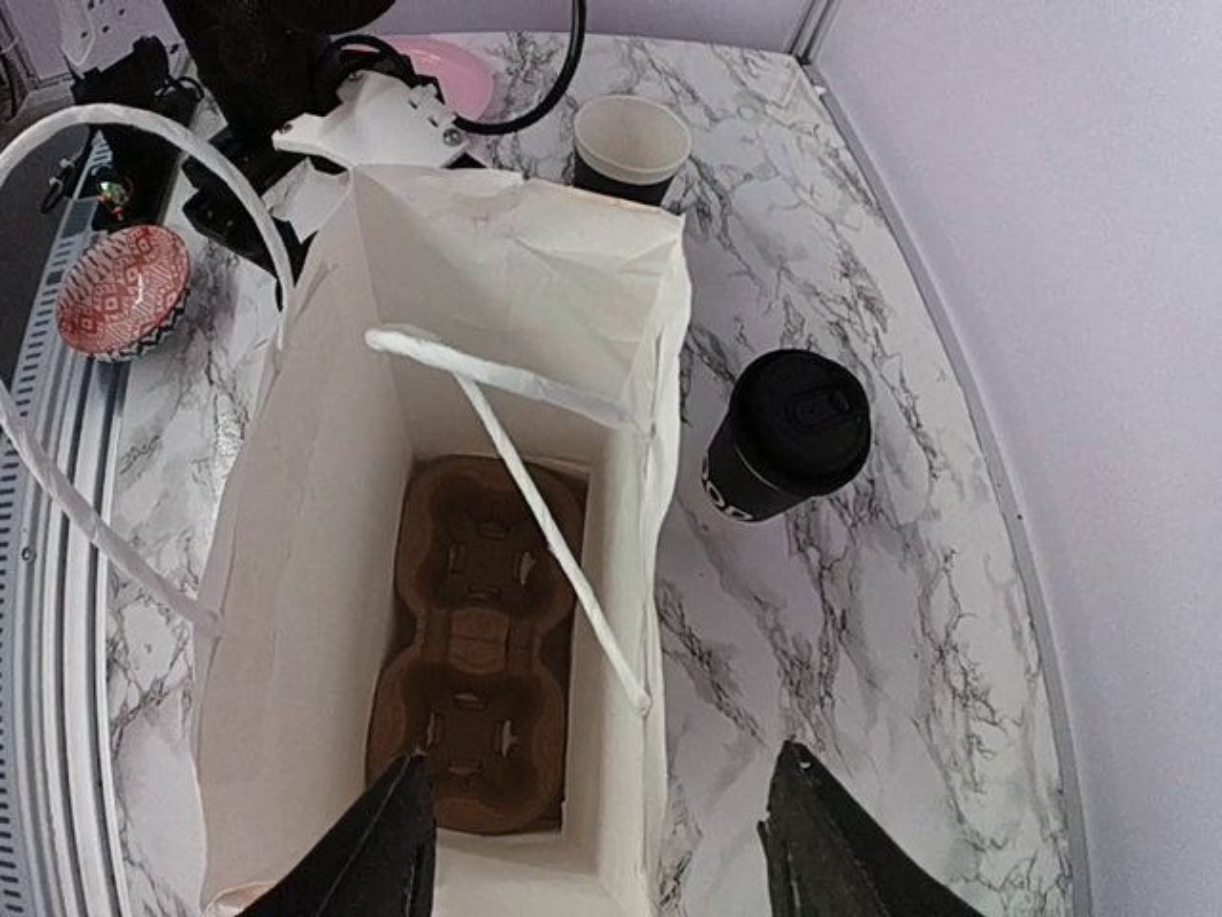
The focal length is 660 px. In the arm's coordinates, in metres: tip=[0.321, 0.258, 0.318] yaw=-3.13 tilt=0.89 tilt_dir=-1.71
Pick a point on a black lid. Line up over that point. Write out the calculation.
Black lid: at (799, 409)
Going straight down, the gripper lands at: (507, 746)
Offset right in the picture ≈ 0.149 m
Offset up in the picture ≈ 0.176 m
Picture right, in the arm's axes = (cos(yaw), sin(yaw)) = (cos(-3.13), sin(-3.13)) = (-1.000, -0.012)
Picture up, in the arm's axes = (-sin(yaw), cos(yaw)) = (0.012, -1.000)
Move = offset right · picture right + offset up · picture up = 0.149 · (-1.000, -0.012) + 0.176 · (0.012, -1.000) = (-0.147, -0.178) m
Target = tip + move = (0.321, 0.258) + (-0.147, -0.178) = (0.174, 0.080) m
Distance to move = √((-0.147)² + (-0.178)²) = 0.231 m
Lined up before moving (within 0.02 m)? 0.231 ≥ 0.02, so no
